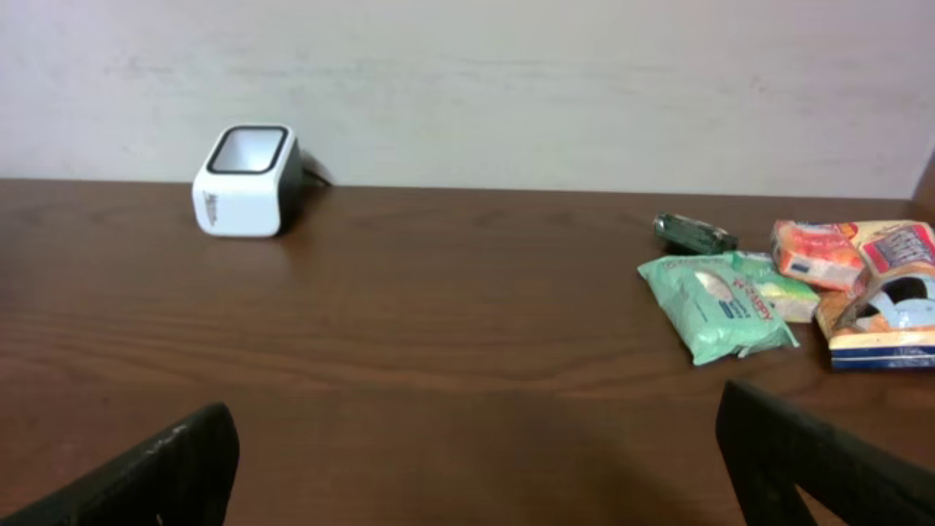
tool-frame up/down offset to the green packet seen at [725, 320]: down: 0.111 meters
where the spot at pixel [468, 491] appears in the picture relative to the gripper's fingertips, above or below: below
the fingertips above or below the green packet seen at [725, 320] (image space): below
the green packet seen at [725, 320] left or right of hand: right
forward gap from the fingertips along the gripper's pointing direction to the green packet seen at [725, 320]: 0.225 meters
